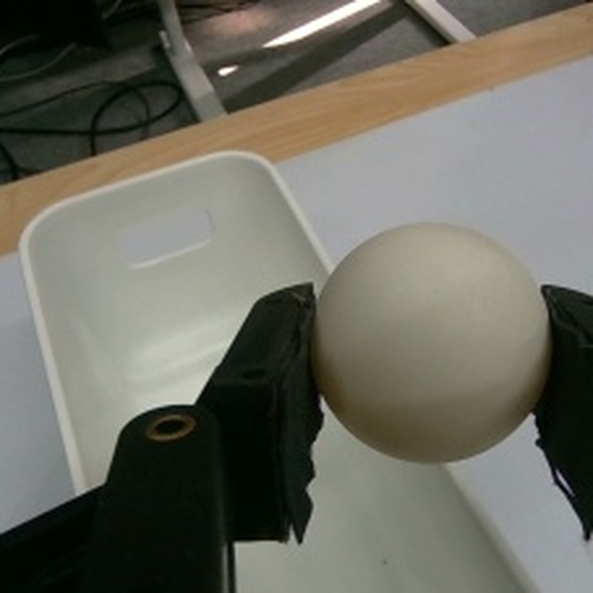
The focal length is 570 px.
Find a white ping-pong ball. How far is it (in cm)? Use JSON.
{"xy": [432, 330], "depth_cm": 8.3}
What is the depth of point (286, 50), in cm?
163.4
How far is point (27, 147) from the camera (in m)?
1.417
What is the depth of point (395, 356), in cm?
8.4
